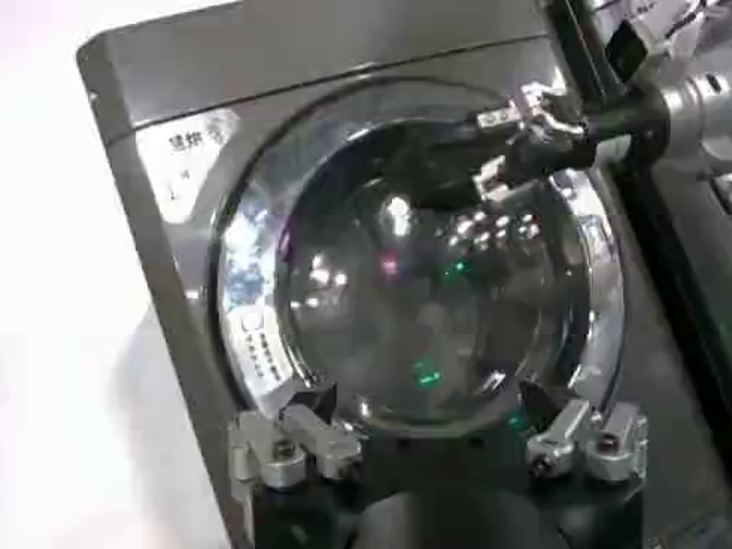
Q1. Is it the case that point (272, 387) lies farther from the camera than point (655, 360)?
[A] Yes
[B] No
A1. [B] No

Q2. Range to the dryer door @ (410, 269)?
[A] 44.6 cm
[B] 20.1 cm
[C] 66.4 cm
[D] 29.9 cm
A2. [C] 66.4 cm

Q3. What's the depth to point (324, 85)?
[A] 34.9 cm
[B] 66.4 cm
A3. [B] 66.4 cm

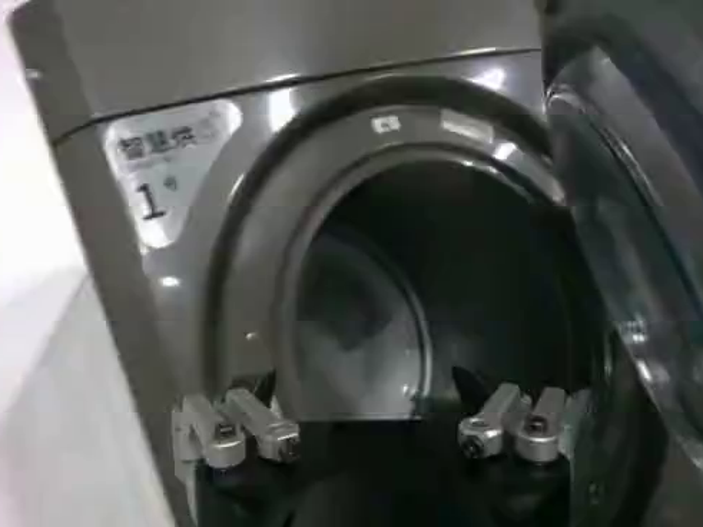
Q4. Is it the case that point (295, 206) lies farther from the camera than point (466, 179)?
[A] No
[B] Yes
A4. [A] No

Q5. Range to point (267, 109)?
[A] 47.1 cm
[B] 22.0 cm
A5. [A] 47.1 cm

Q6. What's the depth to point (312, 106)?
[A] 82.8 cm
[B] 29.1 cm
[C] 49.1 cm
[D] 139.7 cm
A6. [C] 49.1 cm

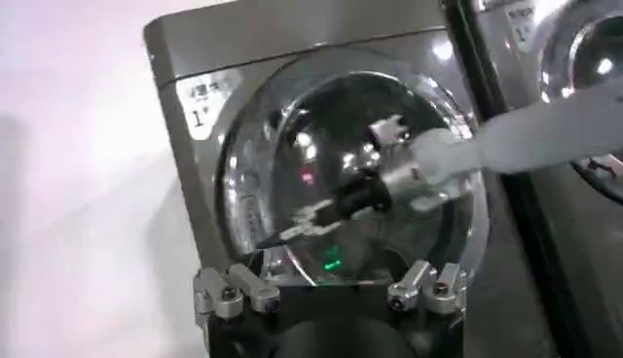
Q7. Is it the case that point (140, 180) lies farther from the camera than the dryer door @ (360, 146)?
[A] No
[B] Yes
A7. [B] Yes

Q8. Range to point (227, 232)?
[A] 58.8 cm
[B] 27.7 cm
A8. [A] 58.8 cm

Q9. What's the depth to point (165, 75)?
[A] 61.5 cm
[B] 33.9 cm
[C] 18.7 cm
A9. [A] 61.5 cm

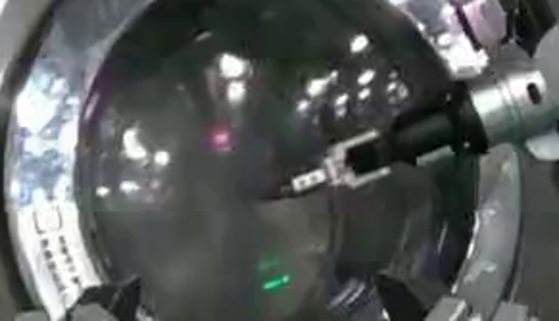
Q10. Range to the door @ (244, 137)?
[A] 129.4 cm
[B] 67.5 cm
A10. [B] 67.5 cm

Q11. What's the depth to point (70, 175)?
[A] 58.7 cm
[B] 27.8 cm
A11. [A] 58.7 cm

